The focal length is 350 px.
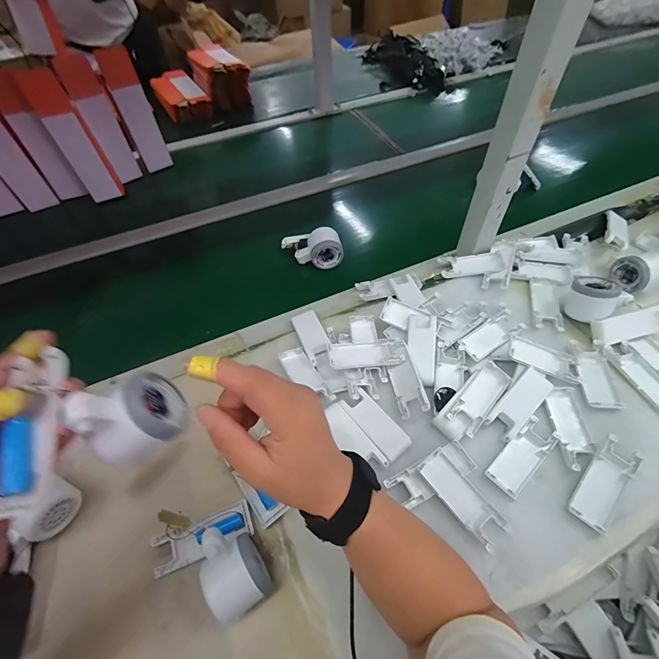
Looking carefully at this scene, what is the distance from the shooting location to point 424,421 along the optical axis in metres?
0.45

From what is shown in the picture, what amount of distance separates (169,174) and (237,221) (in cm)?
27.5

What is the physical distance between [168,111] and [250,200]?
456 millimetres

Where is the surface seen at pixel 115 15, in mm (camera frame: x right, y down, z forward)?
(-579, -849, 935)

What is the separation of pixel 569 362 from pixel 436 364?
7.04 inches

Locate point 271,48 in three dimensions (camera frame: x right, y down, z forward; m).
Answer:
(-0.274, -1.325, 1.636)

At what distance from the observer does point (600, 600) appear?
0.39 meters

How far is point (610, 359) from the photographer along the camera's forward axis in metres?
0.47

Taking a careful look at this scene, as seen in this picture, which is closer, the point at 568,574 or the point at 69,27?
the point at 568,574

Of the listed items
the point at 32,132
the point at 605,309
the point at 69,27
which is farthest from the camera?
the point at 69,27

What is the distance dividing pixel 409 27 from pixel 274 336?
8.645 feet

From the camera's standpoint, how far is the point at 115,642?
0.33 meters

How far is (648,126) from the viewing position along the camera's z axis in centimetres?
117.2

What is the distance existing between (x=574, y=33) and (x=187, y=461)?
2.106 feet

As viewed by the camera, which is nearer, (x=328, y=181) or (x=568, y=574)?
(x=568, y=574)

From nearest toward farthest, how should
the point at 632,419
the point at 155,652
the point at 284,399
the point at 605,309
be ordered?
the point at 284,399 → the point at 155,652 → the point at 632,419 → the point at 605,309

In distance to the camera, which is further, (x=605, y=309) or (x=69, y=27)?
(x=69, y=27)

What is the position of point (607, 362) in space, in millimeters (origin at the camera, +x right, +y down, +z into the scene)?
(379, 44, 473)

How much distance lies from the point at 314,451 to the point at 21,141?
871mm

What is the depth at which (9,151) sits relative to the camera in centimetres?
67.9

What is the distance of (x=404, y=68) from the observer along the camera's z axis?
3.542 feet

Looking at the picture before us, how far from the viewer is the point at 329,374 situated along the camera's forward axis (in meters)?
0.49

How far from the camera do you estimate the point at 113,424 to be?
0.24 m
